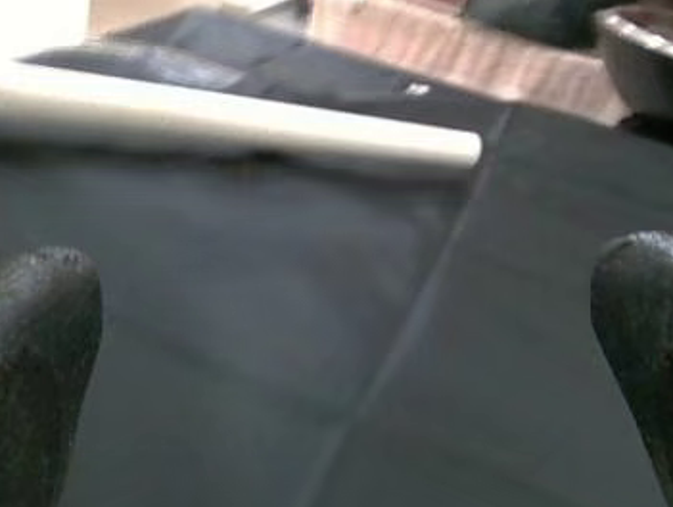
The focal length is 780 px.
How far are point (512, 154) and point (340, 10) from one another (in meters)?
0.640

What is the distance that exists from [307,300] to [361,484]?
0.368ft

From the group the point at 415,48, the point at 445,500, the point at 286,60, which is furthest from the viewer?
the point at 415,48

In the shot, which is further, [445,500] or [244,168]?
[244,168]

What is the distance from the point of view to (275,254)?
1.338 feet

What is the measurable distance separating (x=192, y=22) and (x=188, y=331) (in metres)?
0.554

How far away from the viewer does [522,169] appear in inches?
24.70

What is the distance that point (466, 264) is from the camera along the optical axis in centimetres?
45.7

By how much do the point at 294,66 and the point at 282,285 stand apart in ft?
1.404

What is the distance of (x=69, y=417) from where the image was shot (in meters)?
0.088

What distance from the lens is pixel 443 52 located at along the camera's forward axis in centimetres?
117.5

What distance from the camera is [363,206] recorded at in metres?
0.483

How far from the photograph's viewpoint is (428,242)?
1.532 ft

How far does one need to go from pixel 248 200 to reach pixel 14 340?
37.6cm

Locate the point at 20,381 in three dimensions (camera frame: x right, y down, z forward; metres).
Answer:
(-0.030, 0.012, 0.074)

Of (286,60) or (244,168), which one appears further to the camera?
(286,60)

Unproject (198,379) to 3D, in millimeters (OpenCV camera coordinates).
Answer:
(-54, 49, 309)

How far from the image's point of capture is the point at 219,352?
0.327 m

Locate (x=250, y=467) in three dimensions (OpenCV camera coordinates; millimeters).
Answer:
(-30, 75, 278)

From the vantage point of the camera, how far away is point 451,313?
40.6cm

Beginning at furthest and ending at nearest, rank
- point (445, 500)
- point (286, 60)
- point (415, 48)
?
point (415, 48) > point (286, 60) > point (445, 500)

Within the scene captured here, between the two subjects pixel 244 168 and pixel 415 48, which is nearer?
pixel 244 168

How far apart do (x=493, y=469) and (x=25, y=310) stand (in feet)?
0.870
